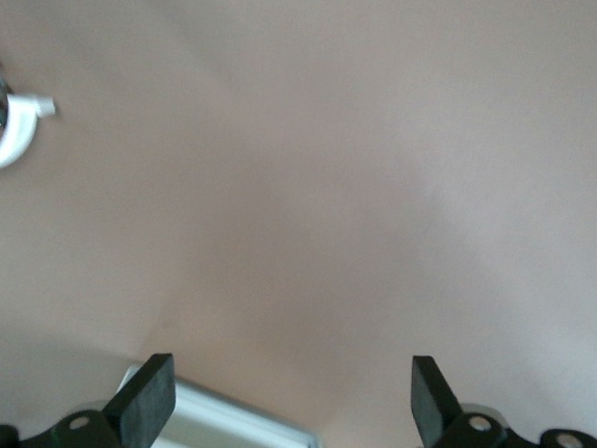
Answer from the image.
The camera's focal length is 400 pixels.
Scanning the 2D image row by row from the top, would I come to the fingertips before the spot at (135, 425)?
yes
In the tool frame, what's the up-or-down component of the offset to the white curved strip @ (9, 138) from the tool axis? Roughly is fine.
up 12 centimetres
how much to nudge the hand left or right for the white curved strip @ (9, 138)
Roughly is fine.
left 27 centimetres
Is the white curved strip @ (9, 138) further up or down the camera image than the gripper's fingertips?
up
